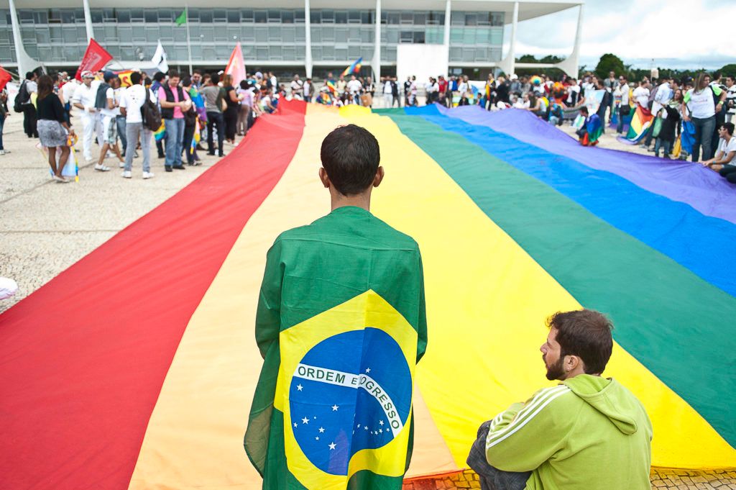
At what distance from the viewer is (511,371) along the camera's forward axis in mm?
2607

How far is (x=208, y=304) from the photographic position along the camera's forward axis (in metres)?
3.19

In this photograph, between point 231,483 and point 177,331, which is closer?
point 231,483

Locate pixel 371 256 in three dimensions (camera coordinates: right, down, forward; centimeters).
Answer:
(1, 3, 129)

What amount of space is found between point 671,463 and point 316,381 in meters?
1.63

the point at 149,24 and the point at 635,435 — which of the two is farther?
the point at 149,24

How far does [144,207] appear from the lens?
5957 mm

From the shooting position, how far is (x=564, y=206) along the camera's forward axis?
15.8ft

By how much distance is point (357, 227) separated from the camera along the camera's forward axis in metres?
1.33

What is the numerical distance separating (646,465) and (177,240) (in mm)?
3493

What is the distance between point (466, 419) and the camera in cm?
231

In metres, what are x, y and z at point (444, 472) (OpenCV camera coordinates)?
(0.29, 0.86, 2.08)

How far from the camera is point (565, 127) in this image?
47.2ft

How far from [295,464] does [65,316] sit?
2351 mm

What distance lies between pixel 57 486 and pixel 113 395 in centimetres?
50

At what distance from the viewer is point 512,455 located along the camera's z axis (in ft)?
5.05

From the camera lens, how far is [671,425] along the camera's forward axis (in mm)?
2320

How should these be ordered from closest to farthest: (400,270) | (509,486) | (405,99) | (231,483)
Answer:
(400,270)
(509,486)
(231,483)
(405,99)

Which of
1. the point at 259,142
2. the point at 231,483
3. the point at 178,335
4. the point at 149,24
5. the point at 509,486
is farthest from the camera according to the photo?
the point at 149,24

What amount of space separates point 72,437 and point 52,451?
0.08 meters

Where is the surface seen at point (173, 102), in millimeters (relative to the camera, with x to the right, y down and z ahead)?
(-2637, -1931, 7469)

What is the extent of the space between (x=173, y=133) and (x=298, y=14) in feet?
90.0

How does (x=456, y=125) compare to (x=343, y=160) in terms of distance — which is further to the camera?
(x=456, y=125)
